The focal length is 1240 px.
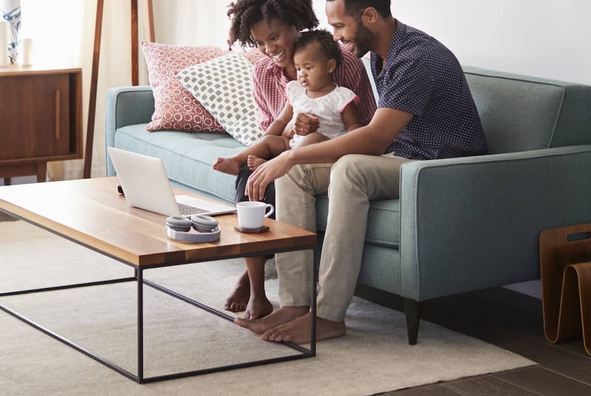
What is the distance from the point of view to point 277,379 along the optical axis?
10.8 feet

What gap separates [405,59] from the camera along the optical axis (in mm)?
3687

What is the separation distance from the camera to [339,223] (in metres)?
3.59

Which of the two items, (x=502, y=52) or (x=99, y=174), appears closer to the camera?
(x=502, y=52)

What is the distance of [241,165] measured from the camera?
13.1 ft

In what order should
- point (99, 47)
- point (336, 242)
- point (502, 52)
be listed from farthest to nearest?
1. point (99, 47)
2. point (502, 52)
3. point (336, 242)

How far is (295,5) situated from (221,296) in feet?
3.22

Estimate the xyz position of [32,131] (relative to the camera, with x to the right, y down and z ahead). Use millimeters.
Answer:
(-1184, -301, 5589)

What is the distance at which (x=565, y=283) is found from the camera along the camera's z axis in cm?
358

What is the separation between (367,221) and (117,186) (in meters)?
0.88

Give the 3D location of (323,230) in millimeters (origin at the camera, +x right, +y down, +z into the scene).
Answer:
(87, 102, 3859)

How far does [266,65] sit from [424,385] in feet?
4.85

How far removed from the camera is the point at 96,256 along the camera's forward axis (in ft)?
15.2

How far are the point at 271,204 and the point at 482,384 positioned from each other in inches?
38.3

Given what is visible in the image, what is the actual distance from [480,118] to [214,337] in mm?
1148

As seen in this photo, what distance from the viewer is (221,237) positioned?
3345 millimetres

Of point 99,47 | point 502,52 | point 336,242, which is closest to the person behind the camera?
point 336,242

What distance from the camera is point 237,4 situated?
403 cm

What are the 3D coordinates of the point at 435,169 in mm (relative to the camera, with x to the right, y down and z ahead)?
(393, -81, 3485)

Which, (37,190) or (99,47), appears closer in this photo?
(37,190)

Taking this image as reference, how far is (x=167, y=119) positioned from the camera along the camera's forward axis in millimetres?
4826

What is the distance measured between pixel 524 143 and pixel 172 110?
5.01 ft

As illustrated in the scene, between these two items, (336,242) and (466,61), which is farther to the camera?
(466,61)
